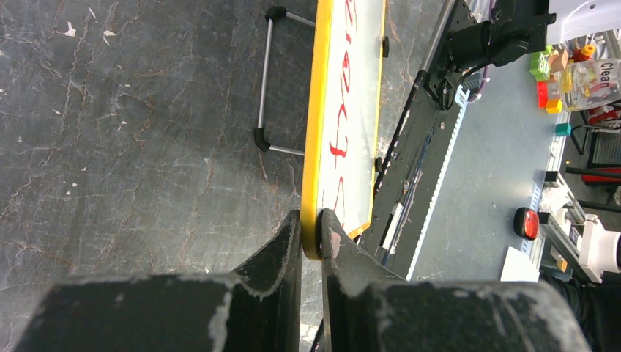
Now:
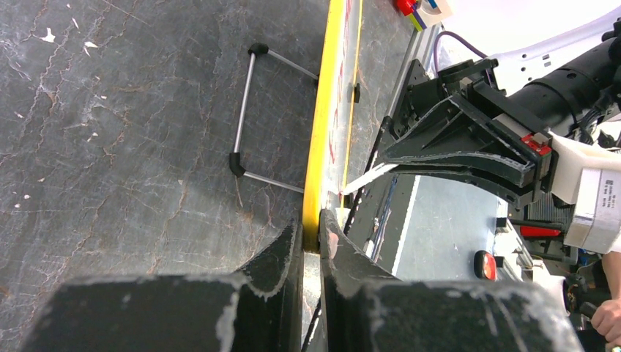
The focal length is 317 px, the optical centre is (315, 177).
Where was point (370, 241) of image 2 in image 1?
[399, 204]
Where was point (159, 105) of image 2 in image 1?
[179, 87]
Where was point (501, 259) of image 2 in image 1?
[547, 215]
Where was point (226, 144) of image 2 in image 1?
[248, 118]
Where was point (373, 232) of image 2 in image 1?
[403, 195]
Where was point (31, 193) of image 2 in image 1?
[77, 181]
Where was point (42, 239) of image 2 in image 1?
[92, 220]
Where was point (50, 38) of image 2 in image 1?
[72, 32]
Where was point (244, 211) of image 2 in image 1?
[269, 183]
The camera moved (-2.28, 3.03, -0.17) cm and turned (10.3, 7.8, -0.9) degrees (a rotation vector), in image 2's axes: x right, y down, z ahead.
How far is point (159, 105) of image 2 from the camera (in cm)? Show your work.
Same point in image 1: (179, 87)
Lens distortion: small
Without the rotation = (179, 87) rotated by (-10.3, -7.8, 0.9) degrees = (132, 140)
Shift in y = 140 - 105 = 35 px
Pixels from centre = 140 - 177 = -37 px
Depth = (focal length × move down - pixels from centre × move ahead) / shift = (317 × 3.03 - (-37) × (-0.17)) / 35 = (960.51 - 6.29) / 35 = 954.22 / 35 = 27.3 cm
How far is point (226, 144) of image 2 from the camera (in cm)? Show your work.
Same point in image 1: (248, 118)
Lens distortion: small
Without the rotation = (248, 118) rotated by (-10.3, -7.8, 0.9) degrees = (203, 173)
Shift in y = 173 - 144 = 29 px
Pixels from centre = 173 - 177 = -4 px
Depth = (focal length × move down - pixels from centre × move ahead) / shift = (317 × 3.03 - (-4) × (-0.17)) / 29 = (960.51 - 0.68) / 29 = 959.83 / 29 = 33.1 cm
